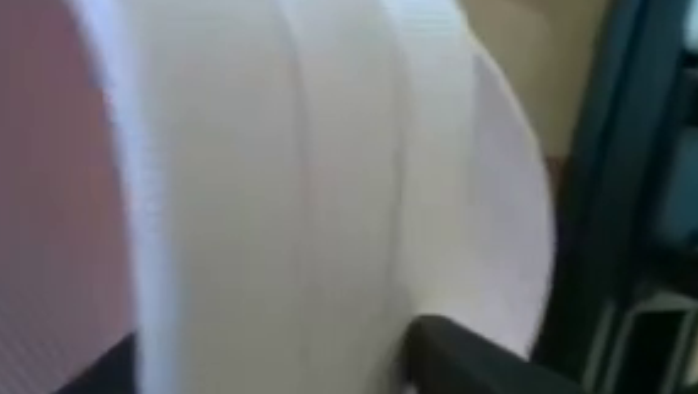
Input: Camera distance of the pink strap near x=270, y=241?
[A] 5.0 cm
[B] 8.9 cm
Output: B
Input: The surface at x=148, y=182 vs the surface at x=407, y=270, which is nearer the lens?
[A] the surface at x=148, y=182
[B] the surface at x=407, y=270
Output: A
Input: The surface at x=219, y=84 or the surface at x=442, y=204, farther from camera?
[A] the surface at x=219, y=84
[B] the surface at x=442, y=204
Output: B
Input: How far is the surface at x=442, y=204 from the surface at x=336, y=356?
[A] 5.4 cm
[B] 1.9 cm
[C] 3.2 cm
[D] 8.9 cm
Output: C
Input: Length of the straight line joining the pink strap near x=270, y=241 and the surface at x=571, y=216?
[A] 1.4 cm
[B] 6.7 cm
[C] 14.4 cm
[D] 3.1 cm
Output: C
